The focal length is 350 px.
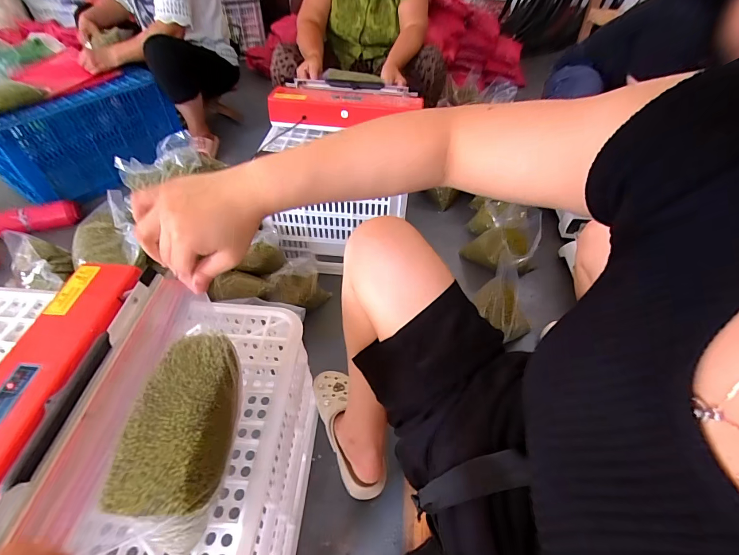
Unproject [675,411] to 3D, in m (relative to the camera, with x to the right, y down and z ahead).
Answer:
(0.151, 0.066, 0.174)

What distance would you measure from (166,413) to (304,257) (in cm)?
74.1

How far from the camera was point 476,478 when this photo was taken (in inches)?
13.16

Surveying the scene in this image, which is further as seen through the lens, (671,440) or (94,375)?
(94,375)

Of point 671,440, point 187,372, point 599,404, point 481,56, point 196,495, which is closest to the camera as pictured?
point 671,440

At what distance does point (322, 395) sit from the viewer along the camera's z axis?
30.16 inches

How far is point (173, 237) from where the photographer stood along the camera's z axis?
317mm

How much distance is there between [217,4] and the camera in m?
1.462

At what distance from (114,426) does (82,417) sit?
0.033m

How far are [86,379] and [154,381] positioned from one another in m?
0.111

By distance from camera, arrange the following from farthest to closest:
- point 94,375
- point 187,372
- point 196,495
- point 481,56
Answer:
1. point 481,56
2. point 94,375
3. point 187,372
4. point 196,495

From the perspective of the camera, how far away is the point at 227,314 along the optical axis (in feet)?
1.956

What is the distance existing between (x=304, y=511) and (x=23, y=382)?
0.503 meters

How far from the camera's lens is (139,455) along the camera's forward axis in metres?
0.329

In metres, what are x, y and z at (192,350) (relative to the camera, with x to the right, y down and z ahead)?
(-0.199, 0.082, 0.398)

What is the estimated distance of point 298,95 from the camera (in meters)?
1.008

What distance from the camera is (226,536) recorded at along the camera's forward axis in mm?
396

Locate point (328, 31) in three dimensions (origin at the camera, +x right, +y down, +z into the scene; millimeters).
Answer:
(-147, -878, 1263)

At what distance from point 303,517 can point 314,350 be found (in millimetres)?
384

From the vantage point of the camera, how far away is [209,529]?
0.398 m

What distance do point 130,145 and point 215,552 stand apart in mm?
1484

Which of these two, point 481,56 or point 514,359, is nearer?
point 514,359

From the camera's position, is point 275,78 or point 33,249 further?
point 275,78
